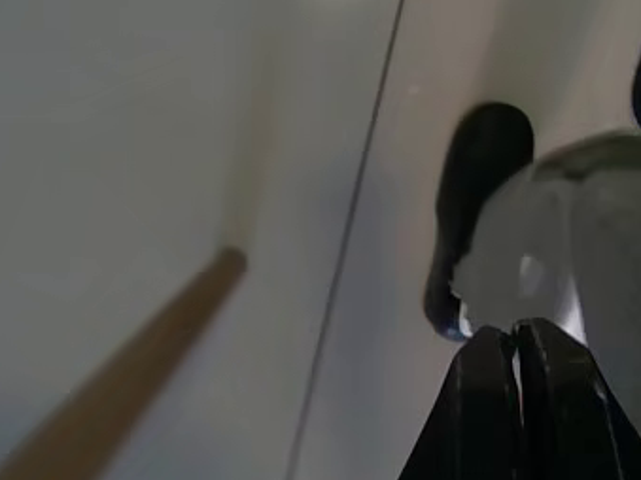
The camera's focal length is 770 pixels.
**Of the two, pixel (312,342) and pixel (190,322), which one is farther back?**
pixel (312,342)

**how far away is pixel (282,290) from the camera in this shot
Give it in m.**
0.632

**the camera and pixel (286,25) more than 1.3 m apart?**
no

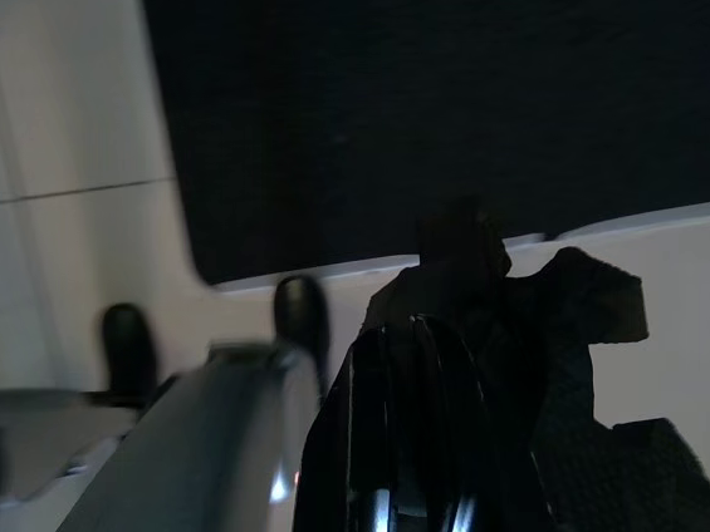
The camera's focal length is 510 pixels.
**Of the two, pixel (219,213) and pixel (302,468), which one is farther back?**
pixel (219,213)

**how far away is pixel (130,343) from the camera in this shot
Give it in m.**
0.599

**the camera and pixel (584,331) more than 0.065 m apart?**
yes

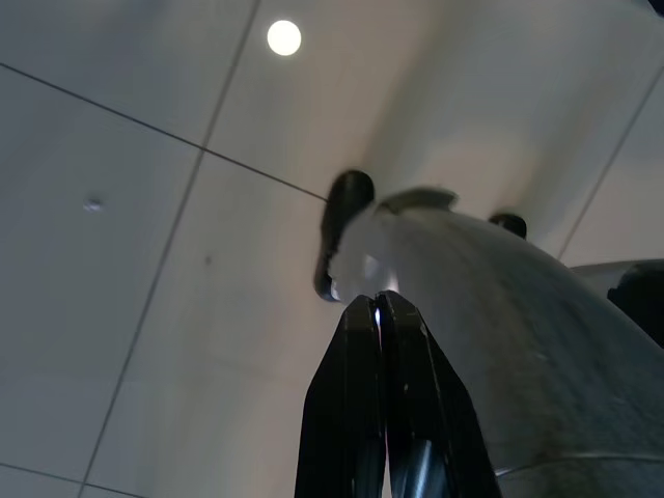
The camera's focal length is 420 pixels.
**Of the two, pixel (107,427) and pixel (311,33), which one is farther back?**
pixel (107,427)

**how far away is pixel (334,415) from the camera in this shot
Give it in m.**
0.070

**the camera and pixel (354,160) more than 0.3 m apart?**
yes

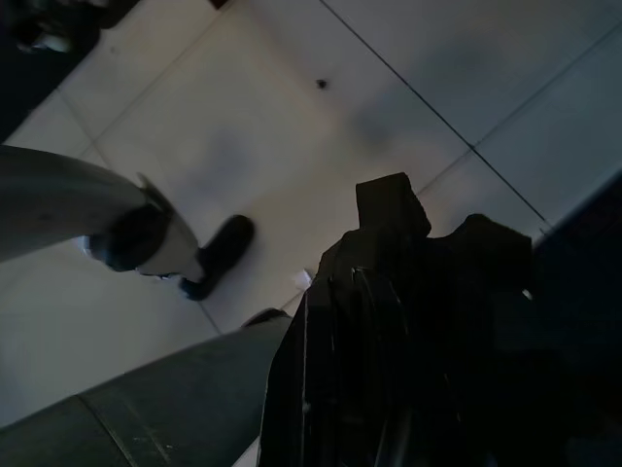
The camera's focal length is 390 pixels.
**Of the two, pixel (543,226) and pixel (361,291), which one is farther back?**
pixel (543,226)

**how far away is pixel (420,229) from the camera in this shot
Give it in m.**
0.137

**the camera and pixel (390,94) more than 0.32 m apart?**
yes

